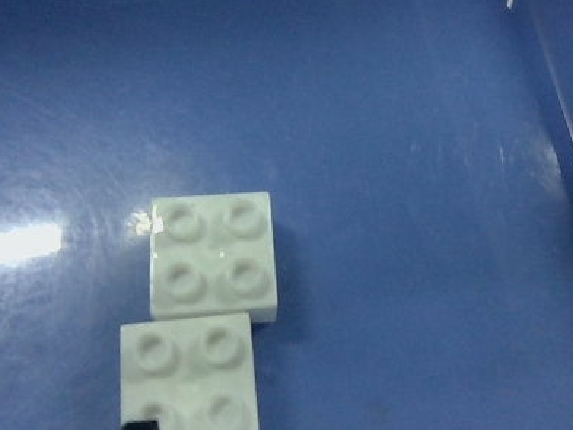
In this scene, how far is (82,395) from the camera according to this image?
0.18 m

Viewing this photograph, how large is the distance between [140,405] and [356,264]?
72 mm

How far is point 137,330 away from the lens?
0.17 meters

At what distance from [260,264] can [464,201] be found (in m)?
0.07

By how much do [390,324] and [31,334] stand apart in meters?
0.10

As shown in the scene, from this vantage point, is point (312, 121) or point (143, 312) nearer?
point (143, 312)

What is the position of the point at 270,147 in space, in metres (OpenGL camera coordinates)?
(-0.005, 0.021, -0.212)

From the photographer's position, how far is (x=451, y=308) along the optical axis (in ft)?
0.65

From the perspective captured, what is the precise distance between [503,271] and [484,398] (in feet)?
0.12

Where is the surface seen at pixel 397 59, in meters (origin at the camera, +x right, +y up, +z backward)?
(0.037, 0.053, -0.226)

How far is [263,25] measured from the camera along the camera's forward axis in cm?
22.8

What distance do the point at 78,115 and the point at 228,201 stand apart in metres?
0.06

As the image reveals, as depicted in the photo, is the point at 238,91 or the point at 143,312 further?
the point at 238,91

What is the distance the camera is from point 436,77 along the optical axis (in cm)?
22.5

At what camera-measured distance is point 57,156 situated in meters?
0.21

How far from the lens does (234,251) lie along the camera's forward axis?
179mm

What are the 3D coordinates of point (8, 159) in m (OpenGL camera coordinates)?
(-0.083, 0.017, -0.205)

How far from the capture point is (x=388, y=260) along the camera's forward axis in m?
0.20

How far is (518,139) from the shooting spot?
8.58 inches

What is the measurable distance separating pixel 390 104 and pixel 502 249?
5.9 cm

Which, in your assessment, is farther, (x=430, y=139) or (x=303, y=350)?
(x=430, y=139)
